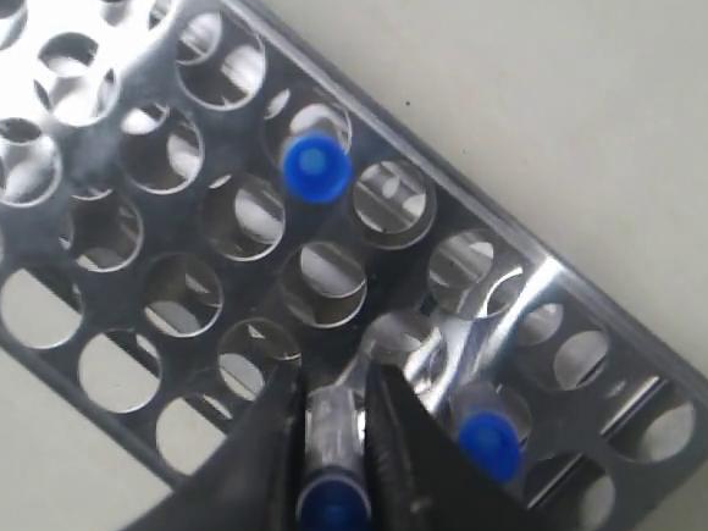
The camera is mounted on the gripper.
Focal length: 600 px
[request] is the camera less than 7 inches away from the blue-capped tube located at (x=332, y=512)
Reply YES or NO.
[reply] YES
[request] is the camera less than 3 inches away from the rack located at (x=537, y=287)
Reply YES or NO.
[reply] NO
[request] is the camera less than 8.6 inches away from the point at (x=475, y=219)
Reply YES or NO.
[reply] YES
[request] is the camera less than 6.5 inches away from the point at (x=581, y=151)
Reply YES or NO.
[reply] NO
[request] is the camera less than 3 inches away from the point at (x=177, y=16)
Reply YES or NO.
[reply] NO
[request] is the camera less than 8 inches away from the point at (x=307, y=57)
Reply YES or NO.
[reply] YES
